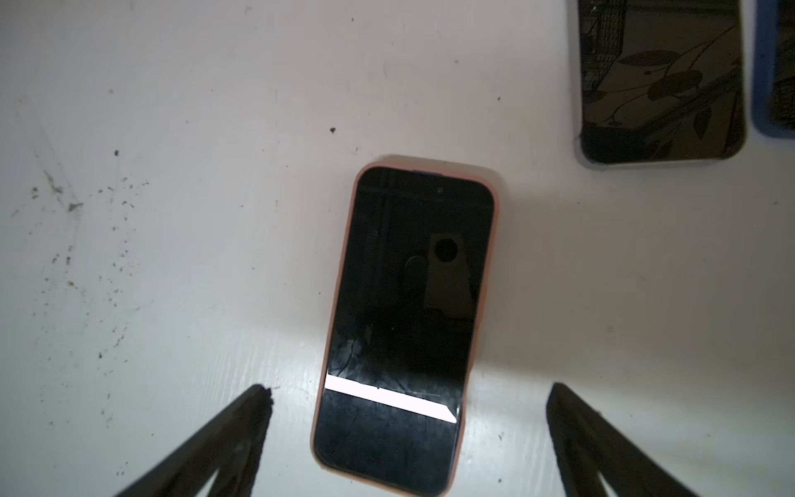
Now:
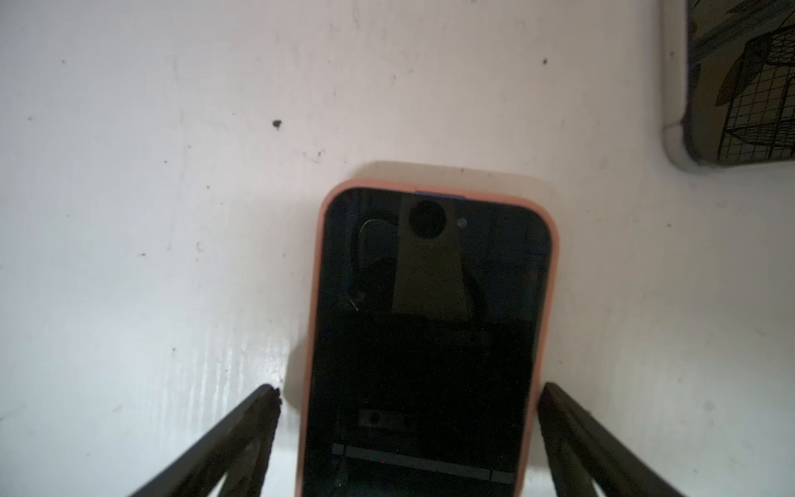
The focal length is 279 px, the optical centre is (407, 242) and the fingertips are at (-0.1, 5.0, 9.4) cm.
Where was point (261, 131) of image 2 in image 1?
[322, 134]
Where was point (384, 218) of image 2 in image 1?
[402, 203]
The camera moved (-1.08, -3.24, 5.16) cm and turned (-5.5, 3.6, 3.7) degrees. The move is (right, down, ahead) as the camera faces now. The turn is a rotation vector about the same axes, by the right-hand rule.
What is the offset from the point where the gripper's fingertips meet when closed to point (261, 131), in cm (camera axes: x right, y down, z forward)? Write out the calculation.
Match in image 1: (322, 134)
Lens distortion: small, but non-square pixels can throw off triangulation
Depth ~ 9.6 cm
Right of the camera ~ -5.0 cm
Down from the camera ~ -3.6 cm
Offset = (right, down, depth) - fingertips = (-5.0, -3.6, 9.6) - (-0.1, 5.0, 9.4) = (-4.9, -8.6, 0.2) cm
Is that point where the fingertips would close? no
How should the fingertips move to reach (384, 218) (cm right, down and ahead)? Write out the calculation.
Match in image 1: (402, 203)
Lens distortion: small, but non-square pixels can throw off triangulation
Depth ~ 8.9 cm
Right of the camera = (x - centre x) * depth / focal length = (384 - 407) * 8.9 / 279 = -0.7 cm
Down from the camera = (y - centre y) * depth / focal length = (218 - 242) * 8.9 / 279 = -0.8 cm
Offset = (right, down, depth) - fingertips = (-0.7, -0.8, 8.9) - (-0.1, 5.0, 9.4) = (-0.6, -5.8, -0.5) cm
Is that point where the fingertips would close? no
